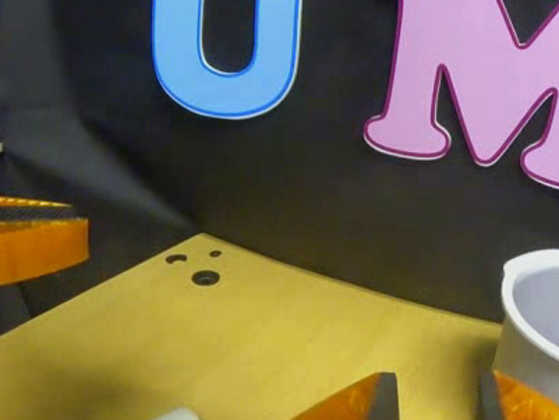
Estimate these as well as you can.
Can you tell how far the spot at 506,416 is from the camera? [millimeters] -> 101
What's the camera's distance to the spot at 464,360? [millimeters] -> 531
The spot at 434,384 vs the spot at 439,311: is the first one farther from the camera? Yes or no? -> no
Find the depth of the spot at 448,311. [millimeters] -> 637
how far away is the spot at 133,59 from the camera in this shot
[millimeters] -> 660
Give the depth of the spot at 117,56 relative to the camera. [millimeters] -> 661
